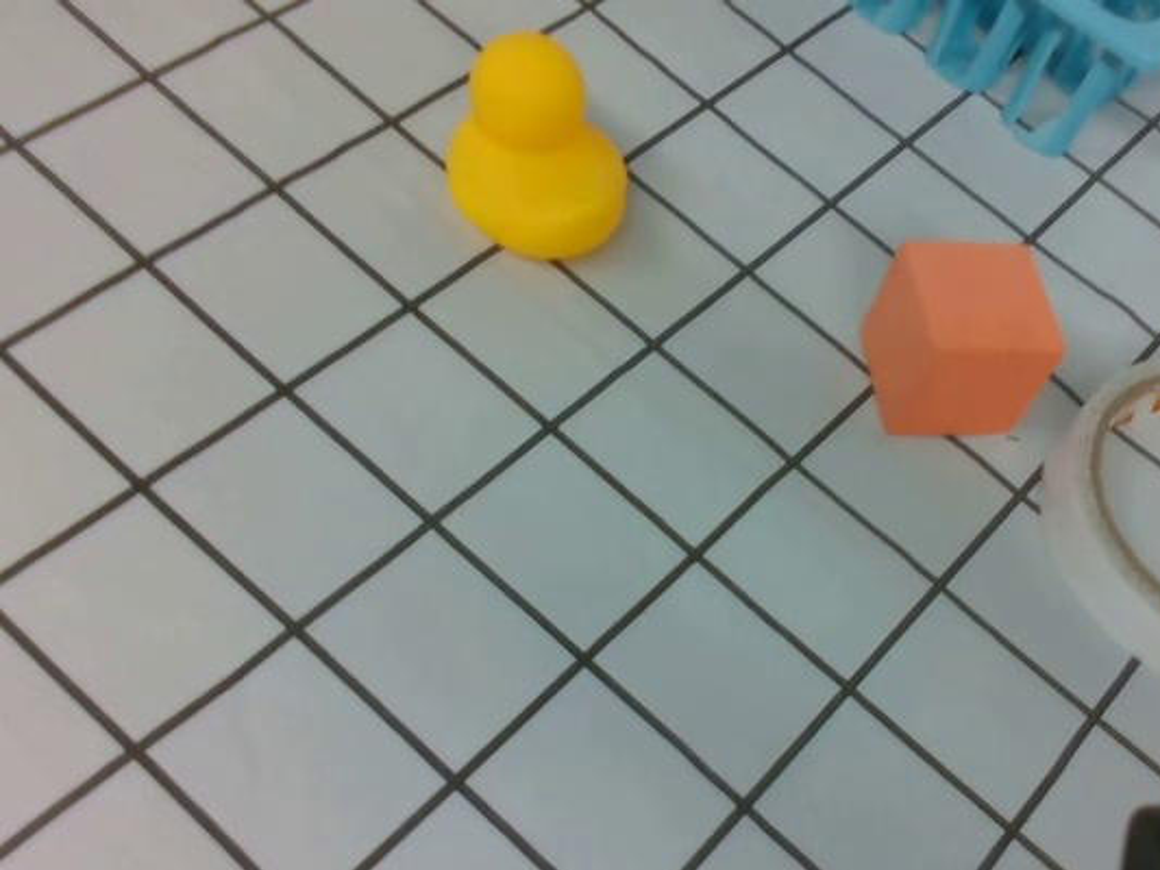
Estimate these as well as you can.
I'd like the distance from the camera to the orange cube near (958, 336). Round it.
I'd estimate 32 cm.
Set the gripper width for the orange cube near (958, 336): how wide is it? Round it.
The orange cube near (958, 336): about 5 cm.
